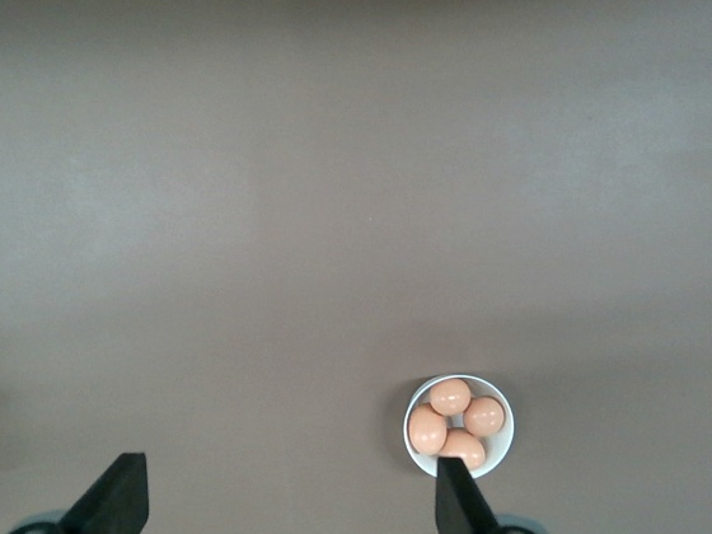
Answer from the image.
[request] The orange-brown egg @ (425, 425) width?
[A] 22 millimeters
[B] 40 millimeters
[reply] B
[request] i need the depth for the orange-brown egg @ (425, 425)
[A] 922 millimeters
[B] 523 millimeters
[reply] B
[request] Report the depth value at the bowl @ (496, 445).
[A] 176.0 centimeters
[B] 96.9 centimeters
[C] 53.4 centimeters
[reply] C
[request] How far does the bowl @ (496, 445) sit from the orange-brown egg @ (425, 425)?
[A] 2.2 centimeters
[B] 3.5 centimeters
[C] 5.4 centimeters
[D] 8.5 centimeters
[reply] D
